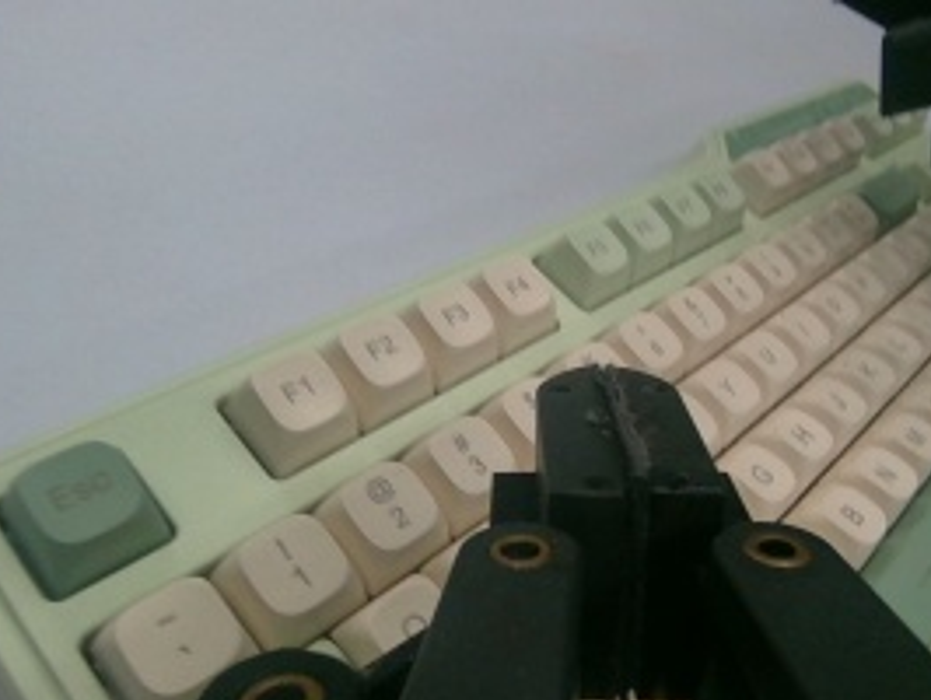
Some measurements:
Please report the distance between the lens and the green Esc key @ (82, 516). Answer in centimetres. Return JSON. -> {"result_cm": 10.9}
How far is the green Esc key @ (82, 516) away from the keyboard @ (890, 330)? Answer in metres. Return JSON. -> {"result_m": 0.197}
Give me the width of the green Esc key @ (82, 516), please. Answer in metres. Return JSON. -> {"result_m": 0.019}
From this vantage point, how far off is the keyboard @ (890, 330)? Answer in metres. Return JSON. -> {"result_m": 0.209}
